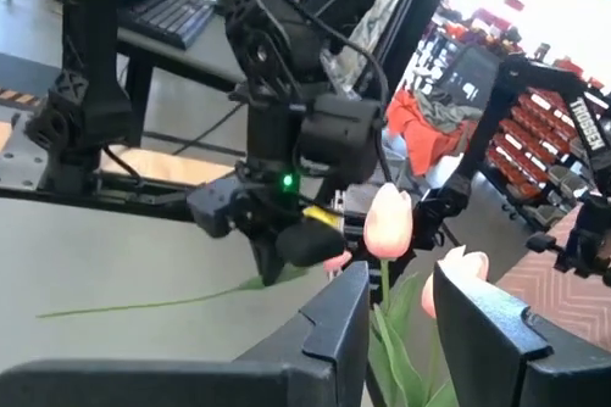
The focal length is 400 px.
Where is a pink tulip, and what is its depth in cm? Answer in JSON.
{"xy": [390, 219], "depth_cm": 26.4}
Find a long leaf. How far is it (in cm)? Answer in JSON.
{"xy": [253, 286], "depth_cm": 54.2}
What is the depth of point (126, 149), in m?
0.642
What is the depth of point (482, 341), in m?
0.074
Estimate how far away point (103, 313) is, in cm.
42.4
